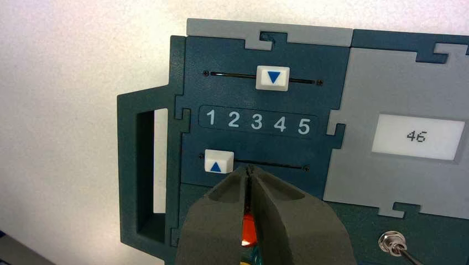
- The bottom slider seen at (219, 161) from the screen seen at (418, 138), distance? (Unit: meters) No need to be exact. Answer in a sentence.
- Between the bottom slider seen at (219, 161) and the screen seen at (418, 138), the distance is 0.12m.
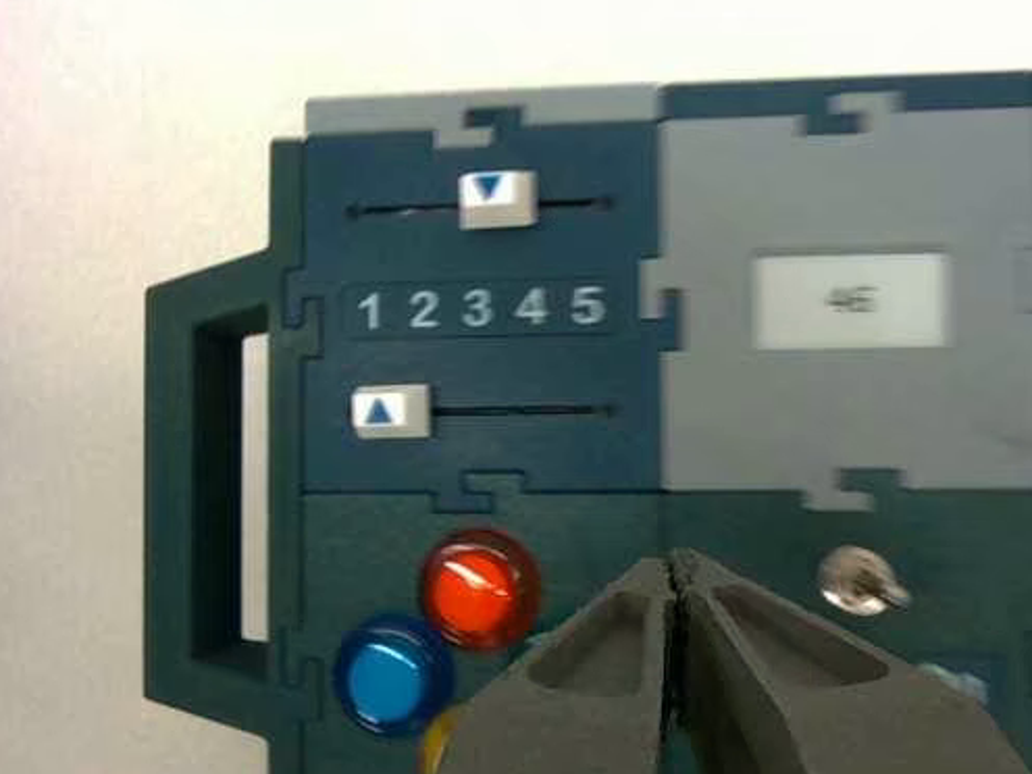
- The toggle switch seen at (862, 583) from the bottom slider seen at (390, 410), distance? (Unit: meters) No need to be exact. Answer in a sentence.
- Between the toggle switch seen at (862, 583) and the bottom slider seen at (390, 410), the distance is 0.13m.
